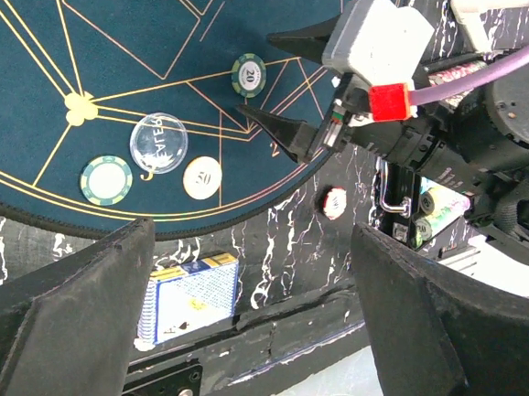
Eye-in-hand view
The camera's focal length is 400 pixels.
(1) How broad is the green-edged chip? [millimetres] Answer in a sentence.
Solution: Measured across, the green-edged chip comes to 40 millimetres.
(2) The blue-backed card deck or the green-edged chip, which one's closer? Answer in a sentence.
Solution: Of the green-edged chip and the blue-backed card deck, the camera is closer to the green-edged chip.
